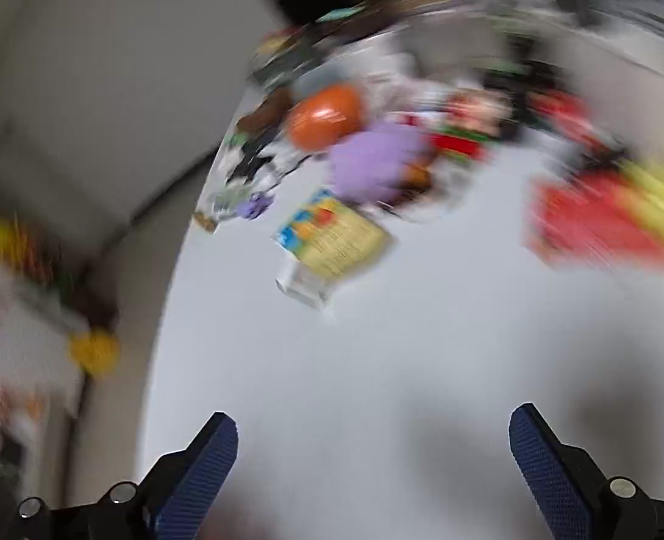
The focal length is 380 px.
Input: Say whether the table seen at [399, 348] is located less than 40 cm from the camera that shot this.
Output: Yes.
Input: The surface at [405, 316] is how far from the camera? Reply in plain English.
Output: From where the picture was taken, the surface at [405, 316] is about 26.6 cm away.
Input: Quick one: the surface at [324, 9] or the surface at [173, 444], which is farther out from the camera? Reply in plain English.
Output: Seen from the camera, of the surface at [173, 444] and the surface at [324, 9] the further one is the surface at [324, 9].
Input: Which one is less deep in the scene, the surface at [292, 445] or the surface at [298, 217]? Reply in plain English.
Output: Between the surface at [292, 445] and the surface at [298, 217], the one more in the foreground is the surface at [292, 445].
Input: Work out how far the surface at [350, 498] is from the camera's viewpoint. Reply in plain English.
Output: In camera coordinates, the surface at [350, 498] has a depth of 20.3 cm.
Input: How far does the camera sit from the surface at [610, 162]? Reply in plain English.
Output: The surface at [610, 162] appears at a camera distance of 22.5 cm.
